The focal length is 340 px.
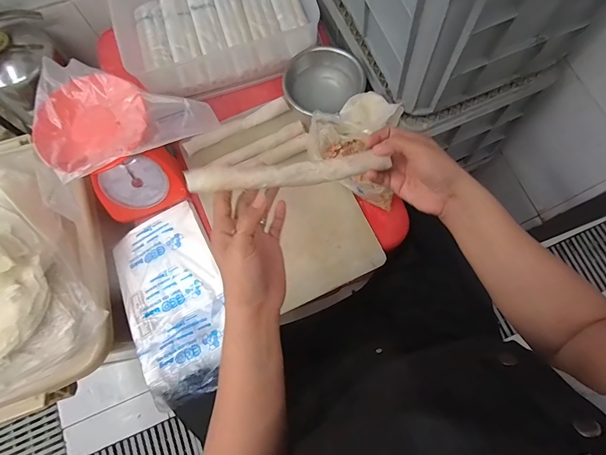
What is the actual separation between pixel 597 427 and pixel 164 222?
637mm

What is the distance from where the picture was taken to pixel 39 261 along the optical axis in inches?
22.46

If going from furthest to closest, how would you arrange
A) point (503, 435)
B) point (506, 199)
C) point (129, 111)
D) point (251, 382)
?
point (506, 199) → point (129, 111) → point (251, 382) → point (503, 435)

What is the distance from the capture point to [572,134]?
68.3 cm

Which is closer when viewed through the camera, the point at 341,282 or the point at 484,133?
the point at 341,282

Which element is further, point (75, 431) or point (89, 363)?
point (75, 431)

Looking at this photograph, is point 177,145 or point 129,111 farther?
point 177,145

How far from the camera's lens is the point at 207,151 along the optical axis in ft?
2.242

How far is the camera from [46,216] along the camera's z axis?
64.3 centimetres

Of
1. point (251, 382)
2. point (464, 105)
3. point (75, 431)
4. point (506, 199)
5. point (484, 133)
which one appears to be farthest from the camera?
point (75, 431)

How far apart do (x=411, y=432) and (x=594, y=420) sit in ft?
0.387

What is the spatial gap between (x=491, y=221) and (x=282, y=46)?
558mm

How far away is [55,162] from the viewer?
0.536 metres

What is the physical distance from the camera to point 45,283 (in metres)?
0.570

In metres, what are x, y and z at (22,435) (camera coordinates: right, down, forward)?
(-0.880, 0.656, 1.149)

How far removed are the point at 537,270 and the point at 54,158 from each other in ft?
2.216

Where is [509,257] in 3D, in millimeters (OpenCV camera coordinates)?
(238, 34, 379)

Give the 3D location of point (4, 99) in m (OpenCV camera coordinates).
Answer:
(-0.608, -0.262, 0.749)

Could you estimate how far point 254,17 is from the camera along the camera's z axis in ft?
2.438

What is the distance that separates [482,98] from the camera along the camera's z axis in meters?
0.627

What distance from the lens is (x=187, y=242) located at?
2.062ft

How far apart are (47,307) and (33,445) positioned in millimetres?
918

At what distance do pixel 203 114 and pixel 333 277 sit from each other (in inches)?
13.36
